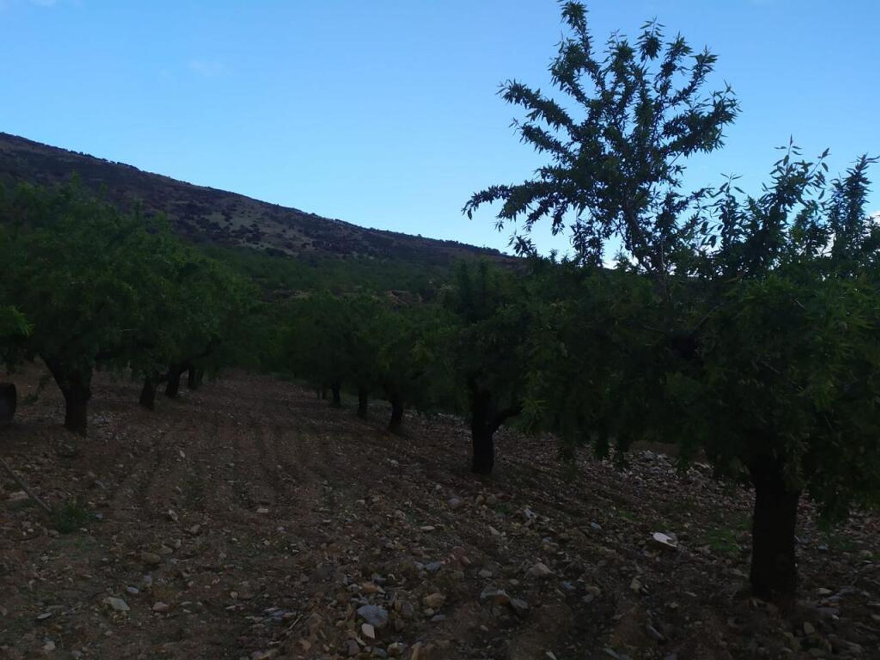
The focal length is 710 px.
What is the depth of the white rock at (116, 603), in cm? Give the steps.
Edges: (103, 601), (129, 607)
Real size ≈ 26.7 cm
Apparent size = √((129 - 103)² + (607 - 601)²) = 27 px
Distance = focal length · real size / apparent size = 710 · 26.7 / 27 = 702.1 cm
